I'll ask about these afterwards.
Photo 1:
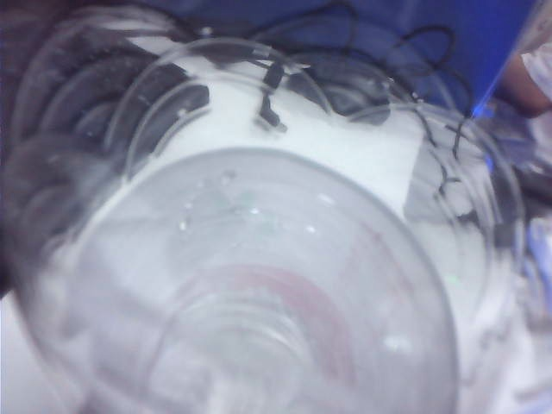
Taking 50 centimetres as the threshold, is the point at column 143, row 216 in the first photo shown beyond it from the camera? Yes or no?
No.
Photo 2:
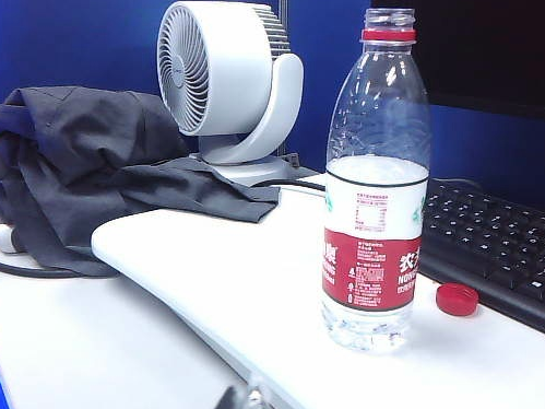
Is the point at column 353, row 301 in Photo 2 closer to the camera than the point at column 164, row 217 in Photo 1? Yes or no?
No.
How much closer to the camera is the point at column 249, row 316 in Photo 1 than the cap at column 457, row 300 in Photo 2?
18.7 centimetres.
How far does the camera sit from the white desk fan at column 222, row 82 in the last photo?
~68.4 centimetres.
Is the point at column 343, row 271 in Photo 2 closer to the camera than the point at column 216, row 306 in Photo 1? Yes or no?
No.
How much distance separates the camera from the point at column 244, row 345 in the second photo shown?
~36.2 centimetres.
